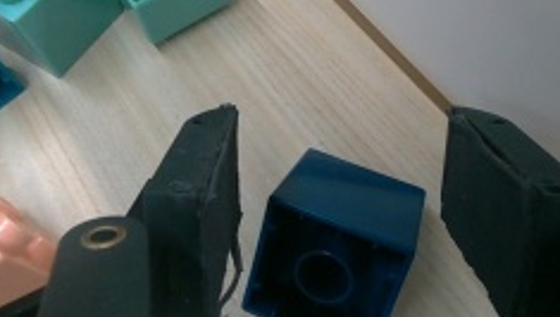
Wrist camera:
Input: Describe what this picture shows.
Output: A gripper with two dark fingers is held open around a dark blue toy block on a pale wood-grain surface, with other coloured blocks nearby.
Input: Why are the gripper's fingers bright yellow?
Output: They aren't yellow; they're dark, nearly black.
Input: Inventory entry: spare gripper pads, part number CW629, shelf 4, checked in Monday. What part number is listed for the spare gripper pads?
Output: The part number listed is CW629.
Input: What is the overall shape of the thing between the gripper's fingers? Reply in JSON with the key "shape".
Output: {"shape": "roughly a cube"}
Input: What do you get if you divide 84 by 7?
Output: 84 divided by 7 is 12.
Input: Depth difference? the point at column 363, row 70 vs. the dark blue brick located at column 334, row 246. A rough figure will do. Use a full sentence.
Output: Seen from the camera, the point at column 363, row 70 lies further off than the dark blue brick located at column 334, row 246 by about 4 centimetres.
